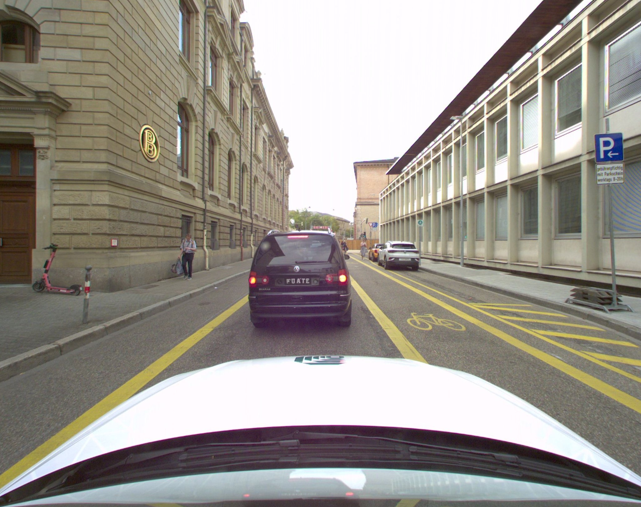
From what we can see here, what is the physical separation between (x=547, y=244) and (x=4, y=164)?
708 inches

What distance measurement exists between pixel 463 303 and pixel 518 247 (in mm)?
7790

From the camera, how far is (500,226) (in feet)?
49.7

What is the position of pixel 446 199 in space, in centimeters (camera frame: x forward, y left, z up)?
(2125, -878, 373)

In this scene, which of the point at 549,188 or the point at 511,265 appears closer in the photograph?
the point at 549,188

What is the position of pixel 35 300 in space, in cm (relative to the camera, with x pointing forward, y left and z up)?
(683, 647, -104)

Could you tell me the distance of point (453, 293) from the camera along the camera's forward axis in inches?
369

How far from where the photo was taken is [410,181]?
29.0m

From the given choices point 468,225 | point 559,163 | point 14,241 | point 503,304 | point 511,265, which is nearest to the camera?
point 503,304

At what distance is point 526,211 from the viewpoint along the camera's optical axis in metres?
13.3

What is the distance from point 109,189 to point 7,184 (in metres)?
2.96

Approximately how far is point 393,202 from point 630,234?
28.7 m

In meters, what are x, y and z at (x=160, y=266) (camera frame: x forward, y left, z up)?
(10.80, 5.73, -0.44)

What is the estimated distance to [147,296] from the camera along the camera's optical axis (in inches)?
312

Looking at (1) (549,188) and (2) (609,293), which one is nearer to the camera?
(2) (609,293)

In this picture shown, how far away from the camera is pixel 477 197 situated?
17.2 metres

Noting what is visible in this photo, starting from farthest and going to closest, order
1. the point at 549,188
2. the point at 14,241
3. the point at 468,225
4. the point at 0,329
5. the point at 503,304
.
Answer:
the point at 468,225
the point at 549,188
the point at 14,241
the point at 503,304
the point at 0,329

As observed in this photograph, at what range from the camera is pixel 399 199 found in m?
34.8

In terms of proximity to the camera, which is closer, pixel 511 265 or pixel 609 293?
pixel 609 293

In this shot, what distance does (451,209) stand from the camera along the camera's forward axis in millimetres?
20568

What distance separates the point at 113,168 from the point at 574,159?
14.4 m

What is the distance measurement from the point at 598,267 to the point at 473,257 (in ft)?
25.7

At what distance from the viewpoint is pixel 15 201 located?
841 centimetres
